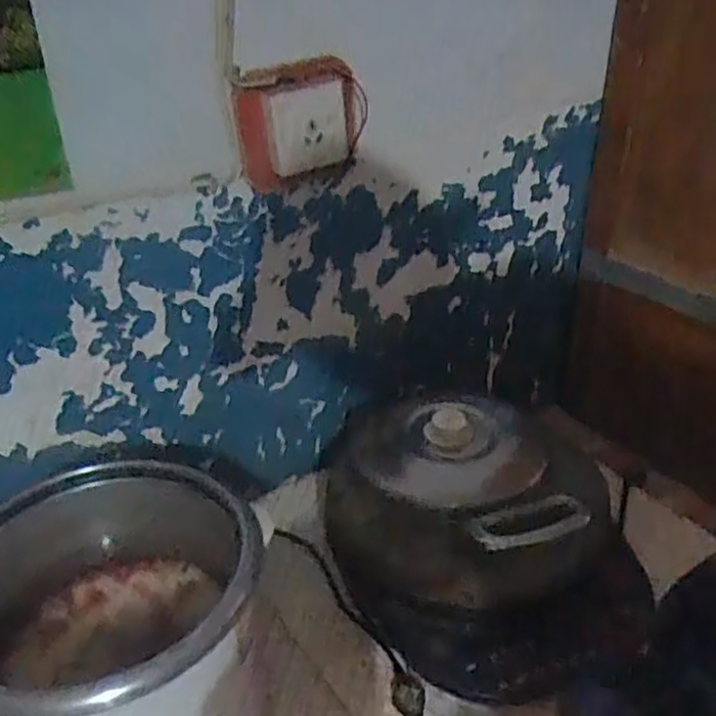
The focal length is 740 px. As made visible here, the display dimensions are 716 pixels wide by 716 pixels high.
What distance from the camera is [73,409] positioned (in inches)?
33.04

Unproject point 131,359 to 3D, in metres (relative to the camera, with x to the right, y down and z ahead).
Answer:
(-0.260, 0.002, 0.850)

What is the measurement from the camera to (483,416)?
907mm

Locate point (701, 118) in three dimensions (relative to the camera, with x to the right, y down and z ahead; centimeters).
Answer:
(49.1, -34.3, 106.2)

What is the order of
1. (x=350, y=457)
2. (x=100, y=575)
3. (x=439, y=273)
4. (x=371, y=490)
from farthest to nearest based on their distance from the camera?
(x=439, y=273)
(x=350, y=457)
(x=371, y=490)
(x=100, y=575)

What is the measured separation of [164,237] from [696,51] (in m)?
0.705

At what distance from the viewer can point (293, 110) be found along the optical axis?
0.792 metres

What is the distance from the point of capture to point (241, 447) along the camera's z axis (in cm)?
99.8

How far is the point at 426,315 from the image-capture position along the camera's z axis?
3.533 ft

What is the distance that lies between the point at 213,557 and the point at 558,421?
545mm

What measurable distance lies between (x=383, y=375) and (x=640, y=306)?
1.284ft

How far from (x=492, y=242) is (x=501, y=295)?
0.285 ft

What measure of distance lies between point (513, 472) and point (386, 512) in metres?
0.156

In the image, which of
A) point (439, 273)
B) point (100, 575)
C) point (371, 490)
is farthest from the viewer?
point (439, 273)

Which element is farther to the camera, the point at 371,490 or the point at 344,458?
the point at 344,458

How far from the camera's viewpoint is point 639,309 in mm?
1096

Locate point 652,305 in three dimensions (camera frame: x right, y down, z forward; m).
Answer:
(0.422, -0.076, 1.064)

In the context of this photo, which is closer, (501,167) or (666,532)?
(666,532)

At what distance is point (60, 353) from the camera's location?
80.0cm

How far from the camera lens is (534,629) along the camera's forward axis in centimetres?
74.7

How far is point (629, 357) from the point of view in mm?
1208

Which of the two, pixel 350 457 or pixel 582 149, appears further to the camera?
pixel 582 149

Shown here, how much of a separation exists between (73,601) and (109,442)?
0.197 m
